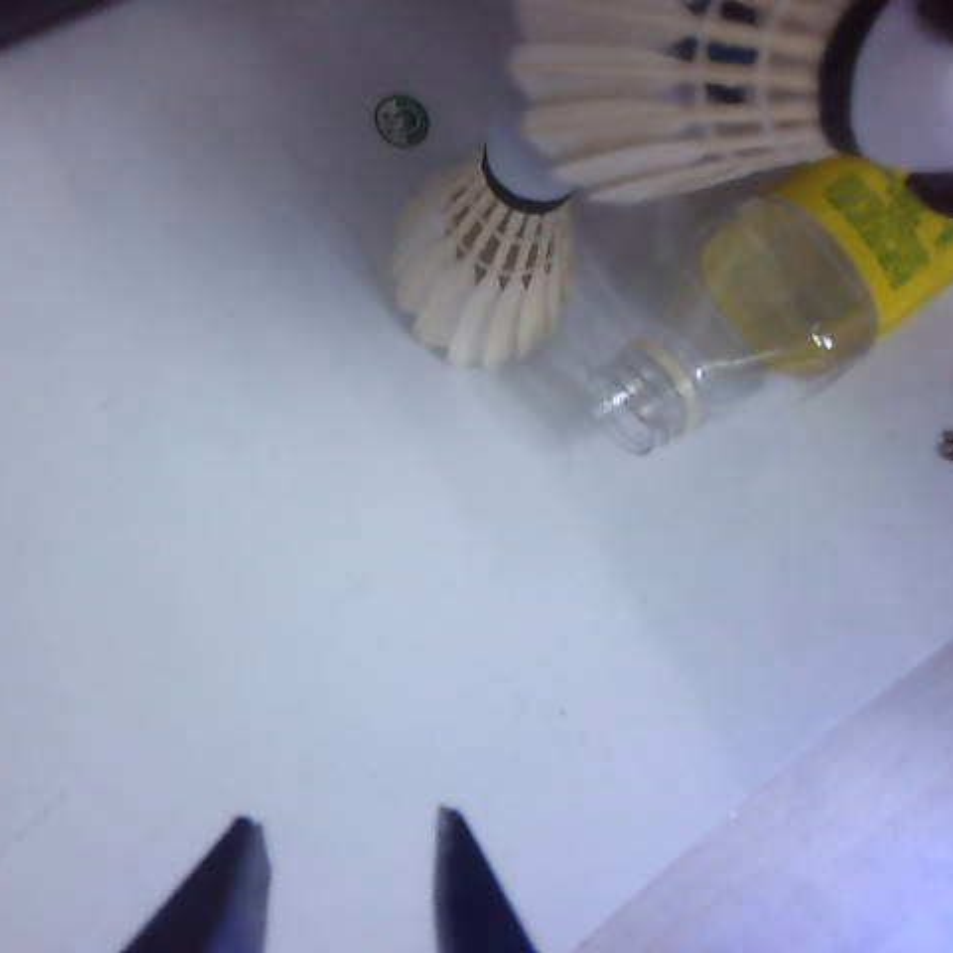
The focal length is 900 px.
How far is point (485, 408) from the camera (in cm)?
28.4
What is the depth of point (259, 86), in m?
0.29
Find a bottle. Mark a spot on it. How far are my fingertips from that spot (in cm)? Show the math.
Where the fingertips would meet: at (353, 840), depth ≈ 9.5 cm
Bottle: at (828, 259), depth ≈ 24.8 cm
Ahead = object depth − fingertip depth = 24.8 − 9.5 = 15.3 cm
Right of the fingertips ≈ 11.5 cm
Down from the fingertips ≈ -9.8 cm
Distance = √(ahead² + right² + down²) = √(15.3² + 11.5² + (-9.8)²) = 21.5 cm
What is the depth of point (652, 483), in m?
0.29
